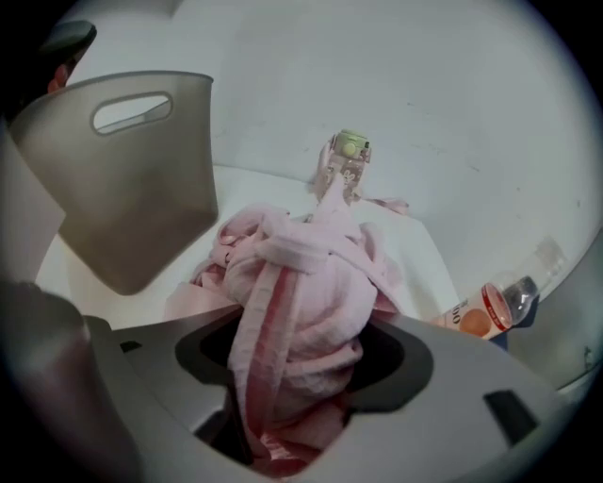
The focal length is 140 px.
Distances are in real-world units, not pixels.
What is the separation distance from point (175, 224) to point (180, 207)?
2.7 cm

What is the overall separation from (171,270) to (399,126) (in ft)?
1.880

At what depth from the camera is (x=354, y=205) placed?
1.221ft

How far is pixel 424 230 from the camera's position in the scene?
34.6 centimetres

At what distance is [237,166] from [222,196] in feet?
0.786

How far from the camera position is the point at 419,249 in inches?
10.83

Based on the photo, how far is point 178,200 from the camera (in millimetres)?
152

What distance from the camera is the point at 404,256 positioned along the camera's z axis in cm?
25.2

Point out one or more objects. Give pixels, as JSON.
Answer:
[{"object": "pink clothes", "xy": [301, 256]}, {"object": "bottle", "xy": [490, 307]}, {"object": "basket", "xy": [133, 180]}]

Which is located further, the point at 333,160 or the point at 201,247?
the point at 333,160

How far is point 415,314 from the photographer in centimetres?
16.3

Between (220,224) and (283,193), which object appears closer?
(220,224)

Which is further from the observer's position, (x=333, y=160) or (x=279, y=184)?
(x=279, y=184)

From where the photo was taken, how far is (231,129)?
1.315ft

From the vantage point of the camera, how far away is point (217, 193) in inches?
12.92

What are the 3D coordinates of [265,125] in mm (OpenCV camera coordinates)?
(-118, -356, 372)

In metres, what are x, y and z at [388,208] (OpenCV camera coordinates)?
(0.265, -0.095, 0.396)

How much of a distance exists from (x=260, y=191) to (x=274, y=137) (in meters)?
0.200
